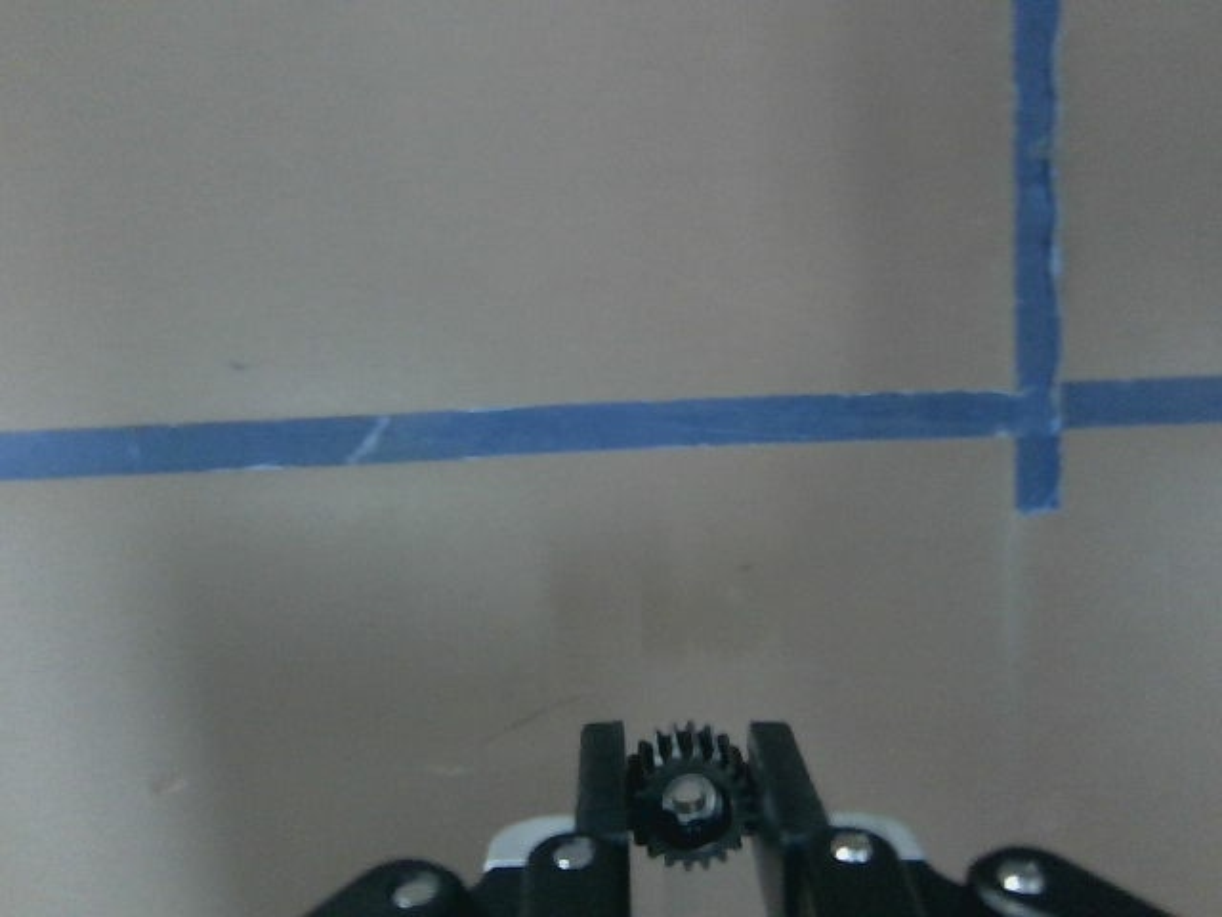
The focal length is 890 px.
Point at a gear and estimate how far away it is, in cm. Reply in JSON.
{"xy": [690, 778], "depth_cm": 13.9}
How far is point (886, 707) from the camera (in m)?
0.194
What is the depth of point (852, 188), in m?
0.179
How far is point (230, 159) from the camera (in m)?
0.174
